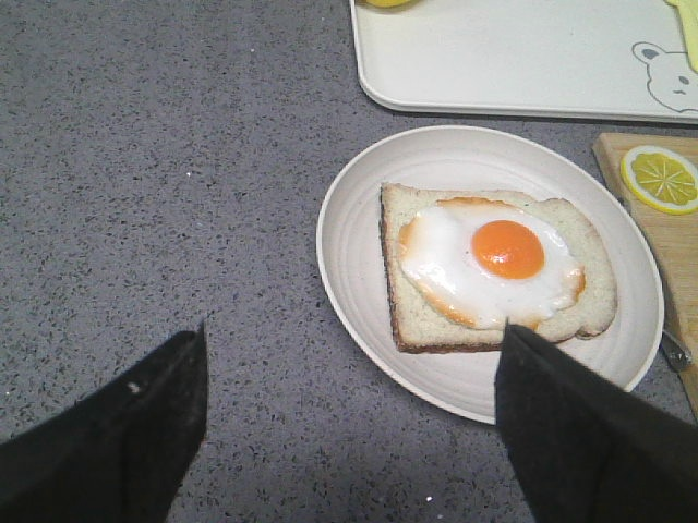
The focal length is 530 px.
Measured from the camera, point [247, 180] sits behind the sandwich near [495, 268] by 4.8 cm.
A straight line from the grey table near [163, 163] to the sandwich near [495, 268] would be 21.6 cm long.
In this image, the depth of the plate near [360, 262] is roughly 31.7 cm.
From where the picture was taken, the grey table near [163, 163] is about 34.5 cm away.
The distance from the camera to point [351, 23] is 45.5 cm.
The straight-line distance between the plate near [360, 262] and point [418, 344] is 6.4 cm.
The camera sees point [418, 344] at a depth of 27.7 cm.
